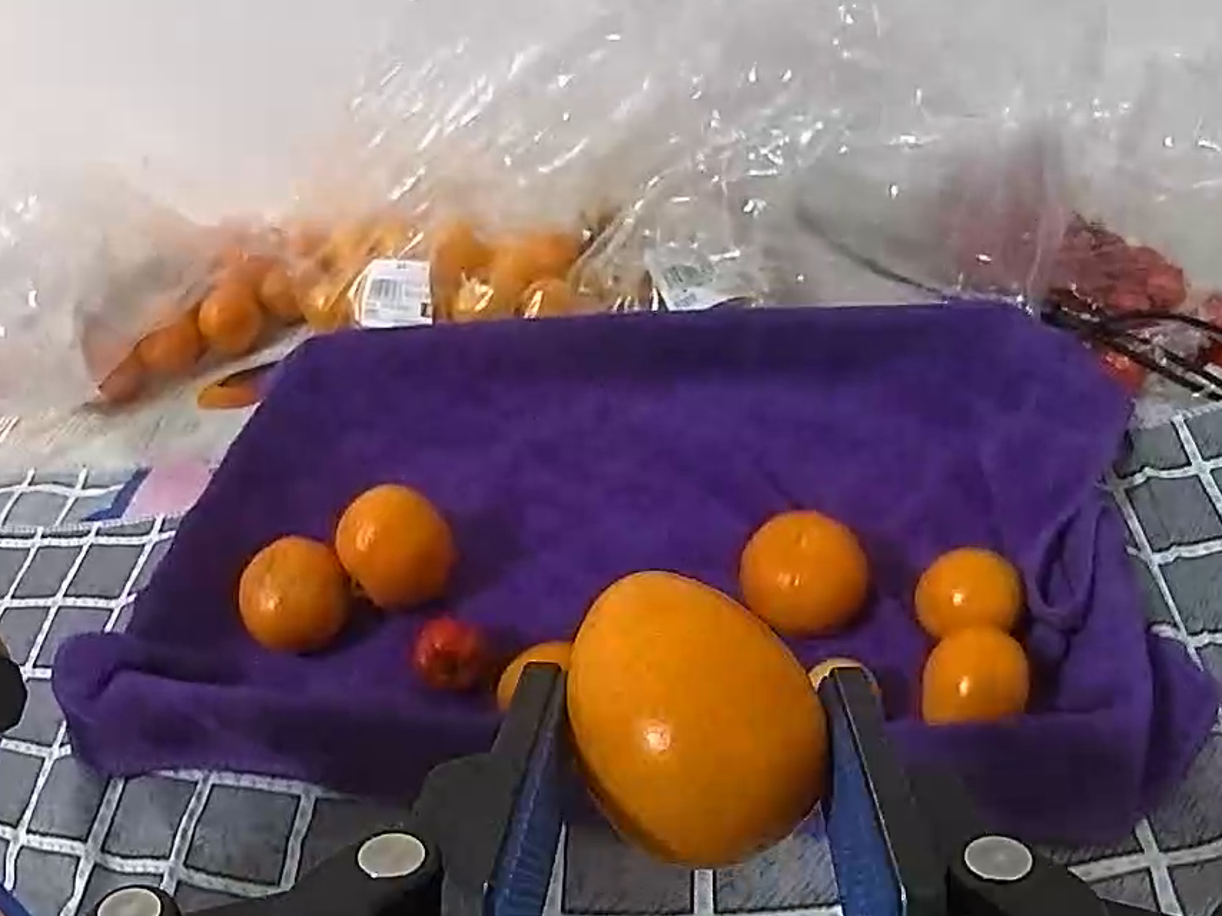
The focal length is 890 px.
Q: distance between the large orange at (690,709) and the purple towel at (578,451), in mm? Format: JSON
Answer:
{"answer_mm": 268}
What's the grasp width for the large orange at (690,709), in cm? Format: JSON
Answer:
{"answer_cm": 3.0}
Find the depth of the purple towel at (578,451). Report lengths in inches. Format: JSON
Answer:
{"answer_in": 14.2}
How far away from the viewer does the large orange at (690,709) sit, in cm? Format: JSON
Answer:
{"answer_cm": 10.1}
